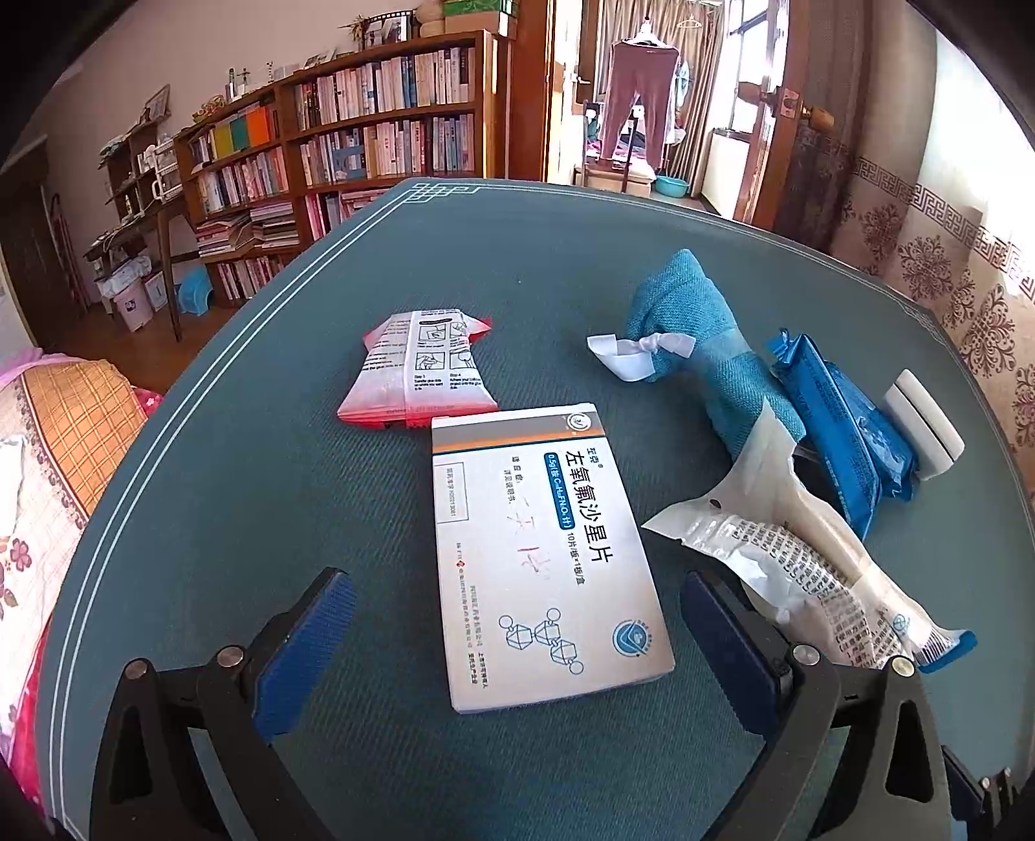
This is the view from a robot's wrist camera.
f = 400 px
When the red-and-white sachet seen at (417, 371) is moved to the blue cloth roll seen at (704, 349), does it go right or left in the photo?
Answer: right
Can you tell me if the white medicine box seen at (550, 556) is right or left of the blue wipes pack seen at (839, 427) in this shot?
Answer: left
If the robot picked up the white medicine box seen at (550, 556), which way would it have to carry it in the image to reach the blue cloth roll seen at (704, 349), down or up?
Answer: up
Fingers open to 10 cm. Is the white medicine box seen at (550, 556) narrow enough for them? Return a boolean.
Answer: true
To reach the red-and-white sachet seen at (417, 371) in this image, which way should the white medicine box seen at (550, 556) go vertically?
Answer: up
